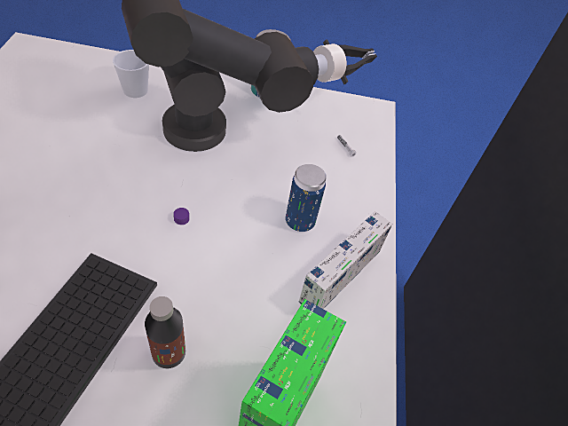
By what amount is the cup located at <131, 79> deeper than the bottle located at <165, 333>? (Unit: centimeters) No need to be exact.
42

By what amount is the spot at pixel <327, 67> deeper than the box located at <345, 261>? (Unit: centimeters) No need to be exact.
19

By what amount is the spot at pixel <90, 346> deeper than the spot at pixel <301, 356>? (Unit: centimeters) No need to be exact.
17

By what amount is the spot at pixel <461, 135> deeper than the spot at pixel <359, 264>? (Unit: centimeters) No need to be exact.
164

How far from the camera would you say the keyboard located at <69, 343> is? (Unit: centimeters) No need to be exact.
74

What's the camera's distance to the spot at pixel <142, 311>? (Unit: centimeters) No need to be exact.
81

